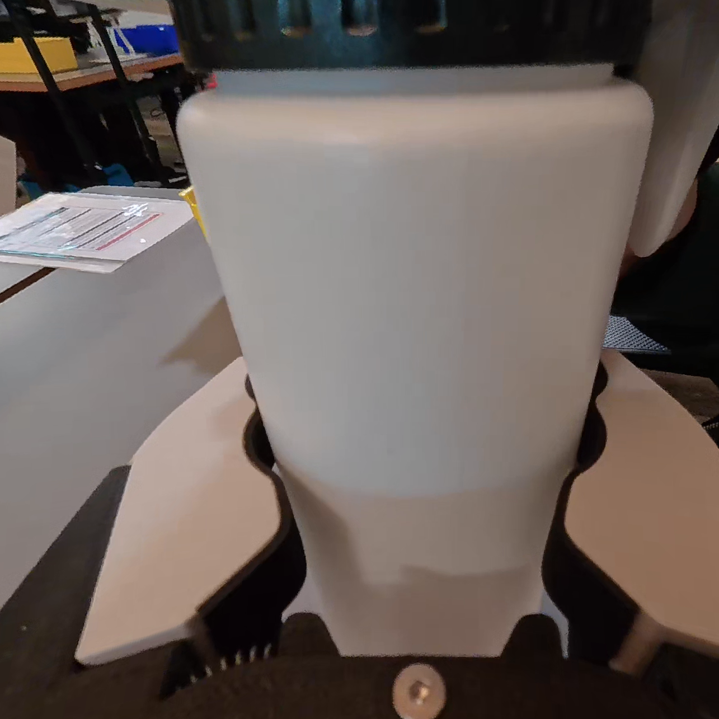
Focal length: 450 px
Which is at less depth: point (x=516, y=48) or point (x=164, y=225)?
[a] point (x=164, y=225)
[b] point (x=516, y=48)
-> [b]
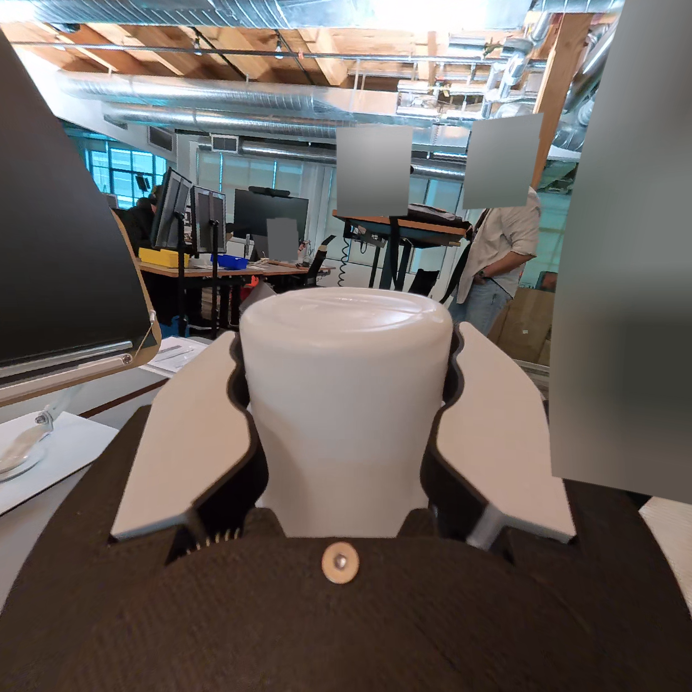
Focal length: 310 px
Which is at less depth: point (x=284, y=286) or point (x=495, y=473)?
[a] point (x=495, y=473)
[b] point (x=284, y=286)
-> [a]
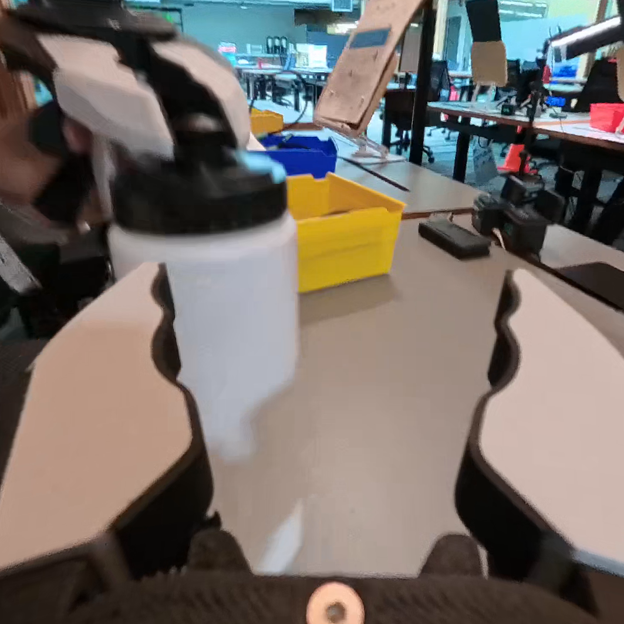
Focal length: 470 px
Which is at less depth: point (x=411, y=242) or point (x=249, y=493)?
[a] point (x=249, y=493)
[b] point (x=411, y=242)
-> [a]
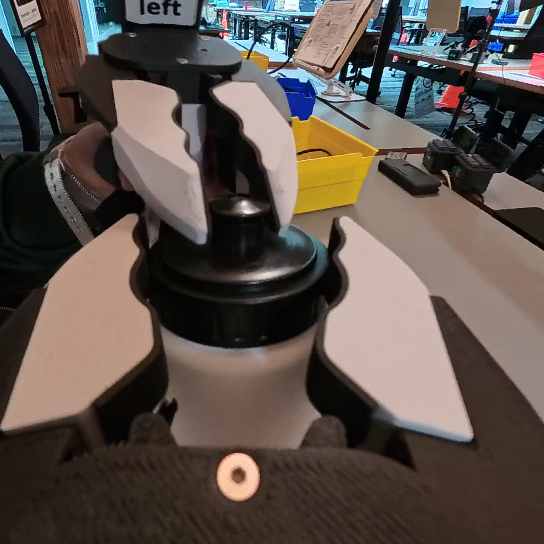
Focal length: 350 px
Which is at less depth: point (x=466, y=136) or point (x=464, y=64)?
[a] point (x=464, y=64)
[b] point (x=466, y=136)
-> [b]
